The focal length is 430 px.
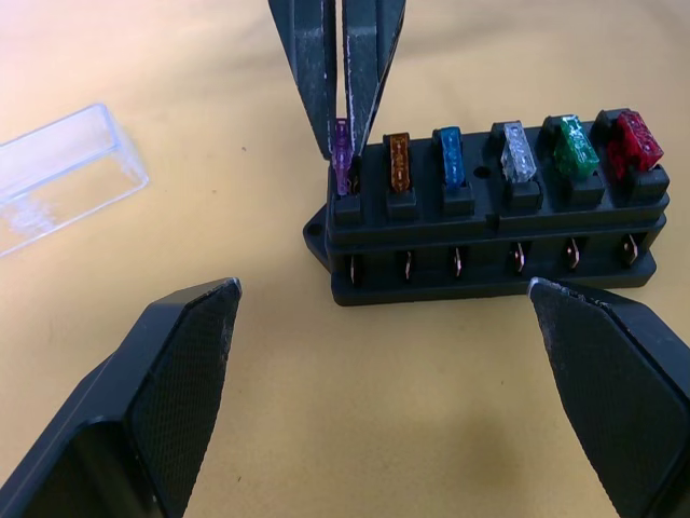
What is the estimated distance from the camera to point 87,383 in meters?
0.06

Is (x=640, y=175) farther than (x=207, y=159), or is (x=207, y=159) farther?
(x=207, y=159)

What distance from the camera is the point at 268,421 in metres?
0.11

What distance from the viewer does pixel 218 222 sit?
15.9 cm

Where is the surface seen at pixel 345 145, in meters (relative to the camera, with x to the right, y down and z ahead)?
(0.000, -0.030, 0.108)

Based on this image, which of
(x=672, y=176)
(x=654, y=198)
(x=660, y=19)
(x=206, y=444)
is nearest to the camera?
(x=206, y=444)

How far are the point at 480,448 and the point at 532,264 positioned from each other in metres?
0.05

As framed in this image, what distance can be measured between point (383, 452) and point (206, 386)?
51mm

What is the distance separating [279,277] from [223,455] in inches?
2.15

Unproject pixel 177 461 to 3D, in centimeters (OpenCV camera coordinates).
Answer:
(-2.7, 3.1, 6.7)

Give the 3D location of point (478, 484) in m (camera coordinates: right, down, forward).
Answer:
(0.031, 0.051, 0.098)

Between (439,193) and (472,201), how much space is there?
10 mm

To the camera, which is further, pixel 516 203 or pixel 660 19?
pixel 660 19

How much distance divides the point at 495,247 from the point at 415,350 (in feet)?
0.12

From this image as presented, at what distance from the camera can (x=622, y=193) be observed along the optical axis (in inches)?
4.36

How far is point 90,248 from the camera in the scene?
0.537 feet

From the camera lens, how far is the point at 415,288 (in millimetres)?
124

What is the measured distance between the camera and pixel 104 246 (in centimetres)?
16.3

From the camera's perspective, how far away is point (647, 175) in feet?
0.35

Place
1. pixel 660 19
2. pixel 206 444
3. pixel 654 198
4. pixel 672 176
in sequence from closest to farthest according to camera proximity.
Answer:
pixel 206 444 → pixel 654 198 → pixel 672 176 → pixel 660 19

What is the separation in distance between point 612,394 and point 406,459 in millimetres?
53

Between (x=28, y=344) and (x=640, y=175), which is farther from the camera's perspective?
(x=28, y=344)

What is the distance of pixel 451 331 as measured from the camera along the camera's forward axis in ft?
0.40
